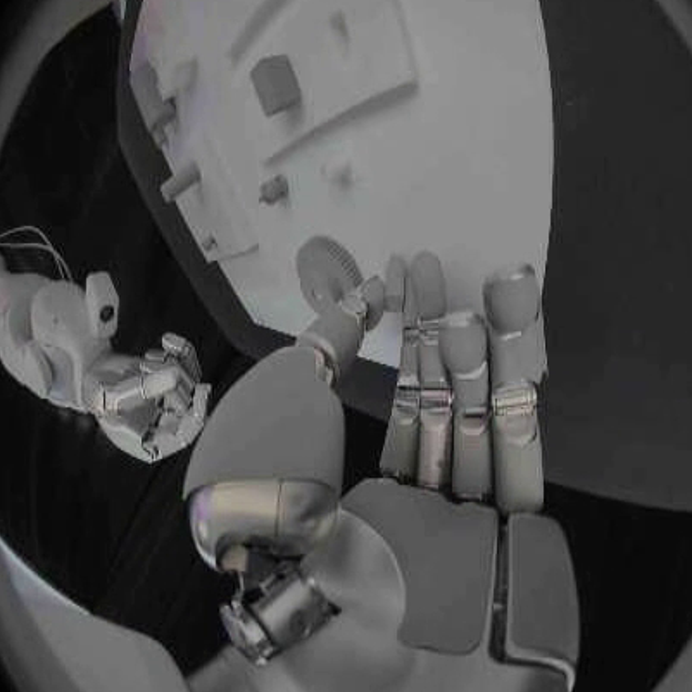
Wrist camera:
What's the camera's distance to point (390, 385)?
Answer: 25.4 centimeters
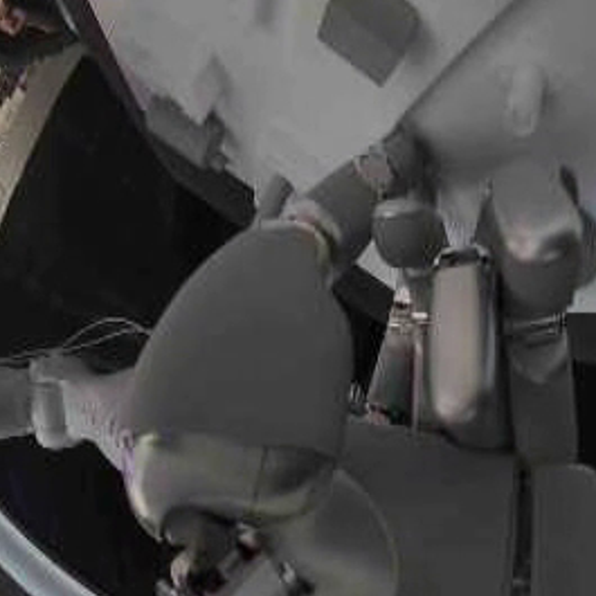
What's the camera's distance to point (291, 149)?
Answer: 17.4 centimeters
